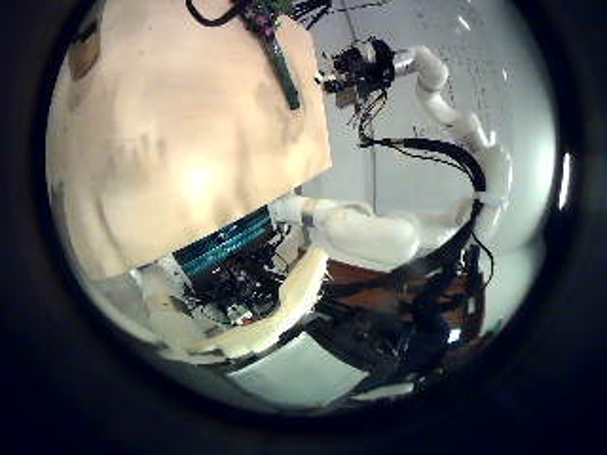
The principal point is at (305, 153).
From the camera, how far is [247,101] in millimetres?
375

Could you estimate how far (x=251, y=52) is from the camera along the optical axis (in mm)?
378

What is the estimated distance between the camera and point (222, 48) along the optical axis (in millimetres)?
298

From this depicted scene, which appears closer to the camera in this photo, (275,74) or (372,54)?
(372,54)

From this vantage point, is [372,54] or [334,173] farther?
[334,173]

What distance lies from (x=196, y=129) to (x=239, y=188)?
0.18 m

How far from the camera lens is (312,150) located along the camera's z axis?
64.4cm

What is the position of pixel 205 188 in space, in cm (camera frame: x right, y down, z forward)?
(-22.2, 7.8, 27.4)

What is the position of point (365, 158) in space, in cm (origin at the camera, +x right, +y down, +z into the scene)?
(49.5, 3.8, 114.2)

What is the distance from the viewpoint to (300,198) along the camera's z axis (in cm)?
46.9

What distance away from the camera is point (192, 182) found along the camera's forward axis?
0.25 m

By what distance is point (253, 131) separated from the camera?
0.39 m

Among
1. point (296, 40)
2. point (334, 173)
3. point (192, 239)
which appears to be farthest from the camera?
point (334, 173)

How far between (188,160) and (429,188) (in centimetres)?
138.1

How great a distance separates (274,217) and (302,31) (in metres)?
0.90

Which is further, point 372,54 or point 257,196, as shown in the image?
point 257,196

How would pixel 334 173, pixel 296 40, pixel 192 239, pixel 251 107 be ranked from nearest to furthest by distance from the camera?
pixel 192 239 → pixel 251 107 → pixel 296 40 → pixel 334 173

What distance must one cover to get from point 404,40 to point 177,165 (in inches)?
56.90

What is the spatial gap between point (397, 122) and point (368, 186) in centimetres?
57.9

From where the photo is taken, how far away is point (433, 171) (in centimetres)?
84.1

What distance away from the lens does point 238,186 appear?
344mm

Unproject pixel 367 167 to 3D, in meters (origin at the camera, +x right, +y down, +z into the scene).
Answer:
(0.515, 0.118, 1.145)

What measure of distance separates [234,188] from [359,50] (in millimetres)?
456
